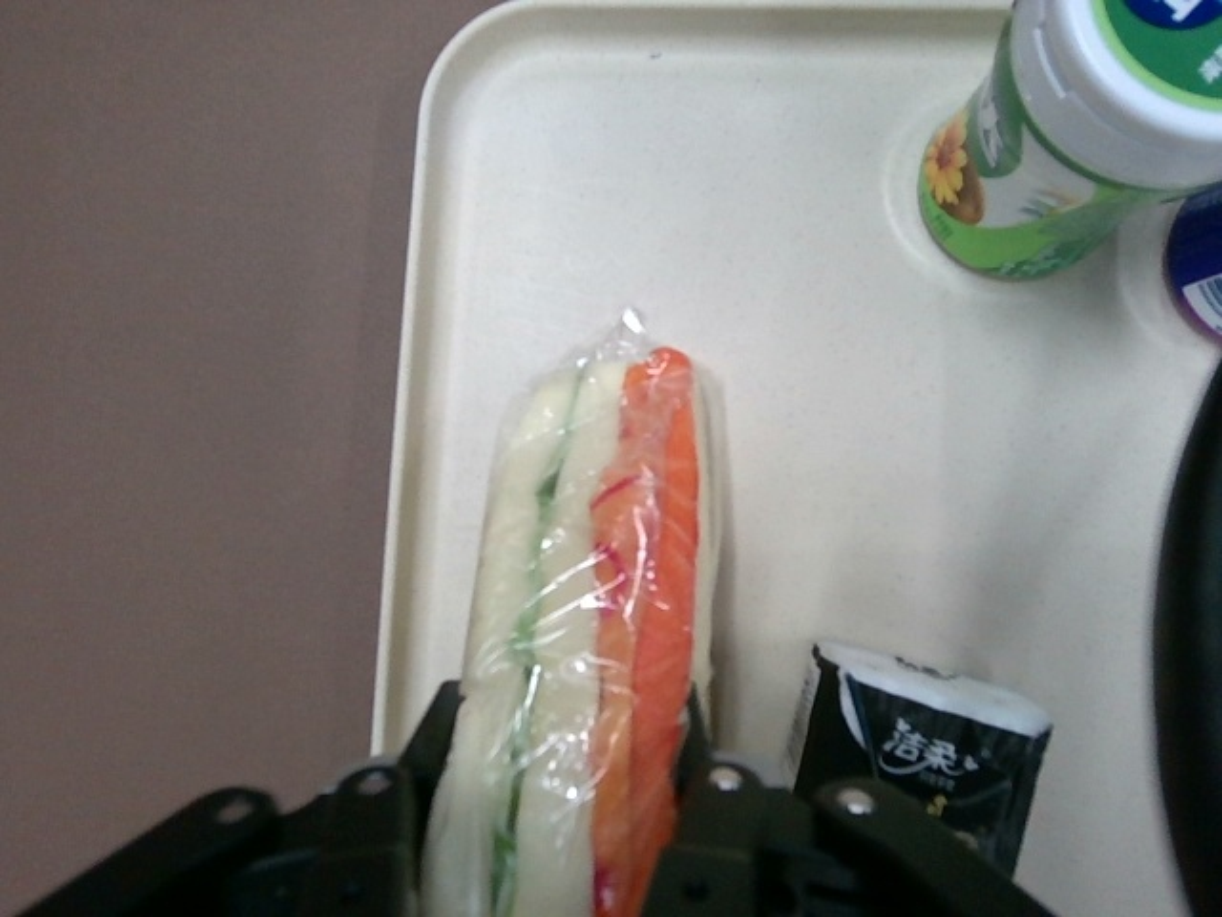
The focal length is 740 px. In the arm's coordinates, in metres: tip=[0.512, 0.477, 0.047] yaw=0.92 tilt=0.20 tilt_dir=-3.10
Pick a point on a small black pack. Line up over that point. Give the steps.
Small black pack: at (923, 749)
Going straight down, the gripper lands at: (573, 712)
Gap right in the picture ≈ 0.076 m
Gap up in the picture ≈ -0.014 m
Picture right, in the arm's axes = (cos(yaw), sin(yaw)) = (cos(0.92), sin(0.92)) = (0.606, 0.796)
Picture up, in the arm's axes = (-sin(yaw), cos(yaw)) = (-0.796, 0.606)
Move = gap right × picture right + gap up × picture up = 0.076 × (0.606, 0.796) + (-0.014) × (-0.796, 0.606) = (0.057, 0.052) m
Goal = tip + move = (0.512, 0.477) + (0.057, 0.052) = (0.569, 0.529) m
Distance to move = √(0.057² + 0.052²) = 0.077 m
Lined up to begin with (within 0.02 m)? 0.077 ≥ 0.02, so no
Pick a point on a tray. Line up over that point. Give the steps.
Tray: at (820, 480)
Going straight down, the gripper lands at: (573, 712)
Gap right in the picture ≈ 0.058 m
Gap up in the picture ≈ 0.047 m
Picture right, in the arm's axes = (cos(yaw), sin(yaw)) = (cos(0.92), sin(0.92)) = (0.606, 0.796)
Picture up, in the arm's axes = (-sin(yaw), cos(yaw)) = (-0.796, 0.606)
Move = gap right × picture right + gap up × picture up = 0.058 × (0.606, 0.796) + 0.047 × (-0.796, 0.606) = (-0.002, 0.075) m
Goal = tip + move = (0.512, 0.477) + (-0.002, 0.075) = (0.510, 0.552) m
Distance to move = √((-0.002)² + 0.075²) = 0.075 m
Lined up to begin with (within 0.02 m)? 0.075 ≥ 0.02, so no
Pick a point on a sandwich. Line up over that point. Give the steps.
Sandwich: at (581, 614)
Going straight down, the gripper lands at: (573, 712)
Gap right in the picture ≈ 0.005 m
Gap up in the picture ≈ 0.023 m
Picture right, in the arm's axes = (cos(yaw), sin(yaw)) = (cos(0.92), sin(0.92)) = (0.606, 0.796)
Picture up, in the arm's axes = (-sin(yaw), cos(yaw)) = (-0.796, 0.606)
Move = gap right × picture right + gap up × picture up = 0.005 × (0.606, 0.796) + 0.023 × (-0.796, 0.606) = (-0.015, 0.018) m
Goal = tip + move = (0.512, 0.477) + (-0.015, 0.018) = (0.497, 0.495) m
Distance to move = √((-0.015)² + 0.018²) = 0.023 m
Lined up to begin with (within 0.02 m)? 0.023 ≥ 0.02, so no
